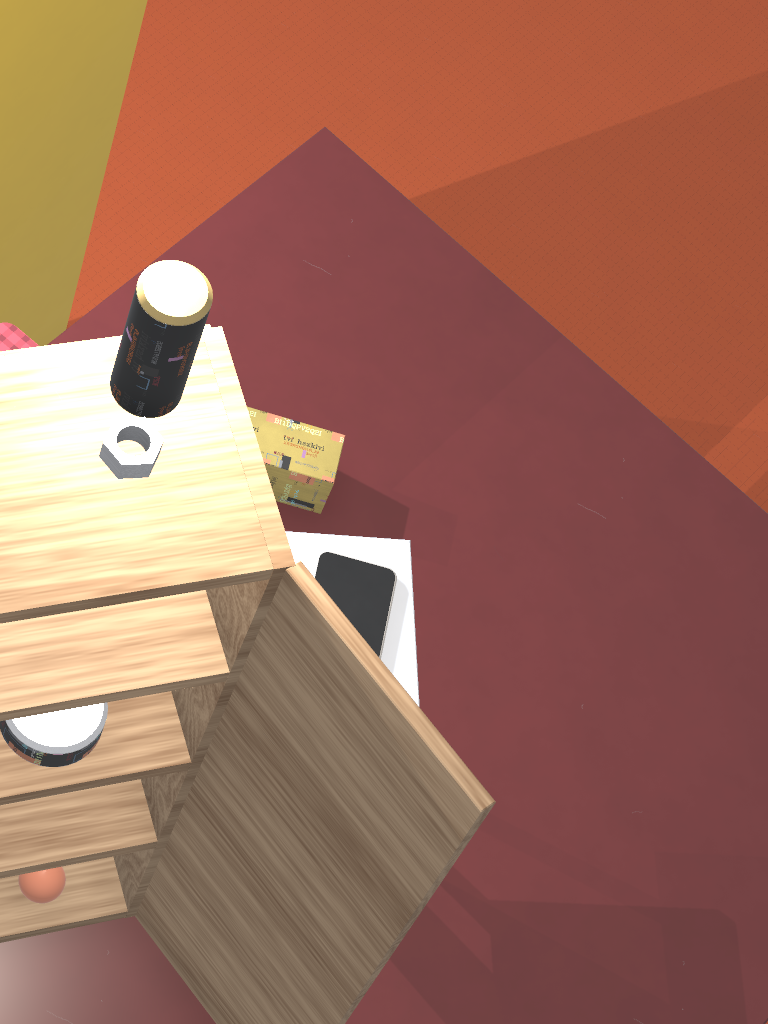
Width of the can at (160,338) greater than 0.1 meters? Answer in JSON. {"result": false}
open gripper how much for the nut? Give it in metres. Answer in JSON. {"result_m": 0.04}
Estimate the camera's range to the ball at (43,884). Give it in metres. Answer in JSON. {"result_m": 2.50}
